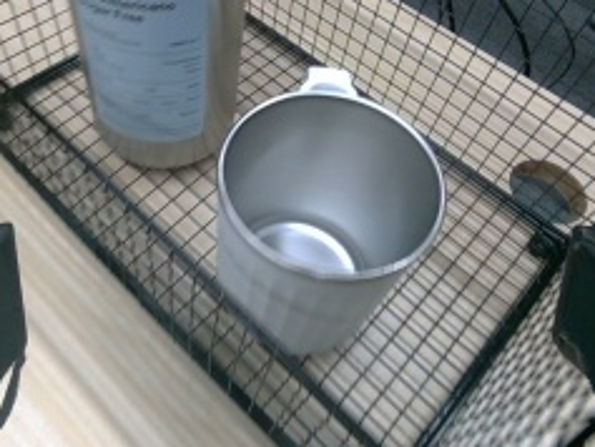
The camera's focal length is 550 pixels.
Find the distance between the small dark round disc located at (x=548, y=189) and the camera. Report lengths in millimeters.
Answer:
It's 372 mm away.
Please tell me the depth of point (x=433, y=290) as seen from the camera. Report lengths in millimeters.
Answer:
317 mm.
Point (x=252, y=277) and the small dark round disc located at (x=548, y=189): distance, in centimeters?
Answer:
~24.3 cm
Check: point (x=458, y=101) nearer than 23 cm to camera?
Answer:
No
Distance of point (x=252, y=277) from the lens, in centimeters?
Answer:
Around 21.5 cm.
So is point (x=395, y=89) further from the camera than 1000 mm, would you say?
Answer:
No
